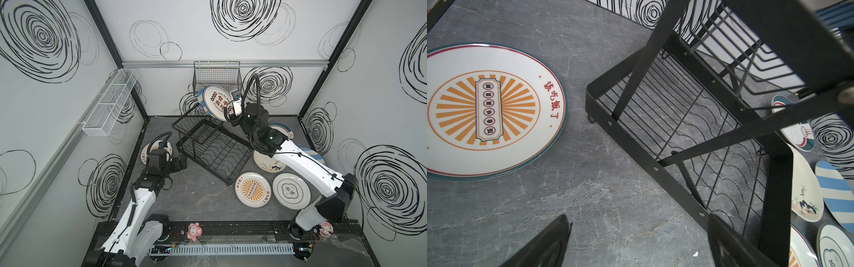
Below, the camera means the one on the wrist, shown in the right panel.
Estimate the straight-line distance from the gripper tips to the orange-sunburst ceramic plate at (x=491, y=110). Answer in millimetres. 270
